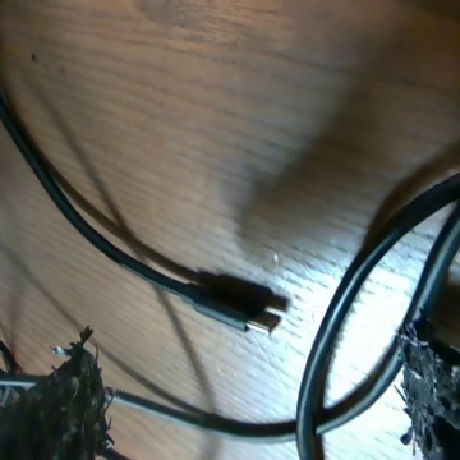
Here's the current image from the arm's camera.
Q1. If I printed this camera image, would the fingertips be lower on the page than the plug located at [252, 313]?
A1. Yes.

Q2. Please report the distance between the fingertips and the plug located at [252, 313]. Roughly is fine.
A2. It measures 0.03m.

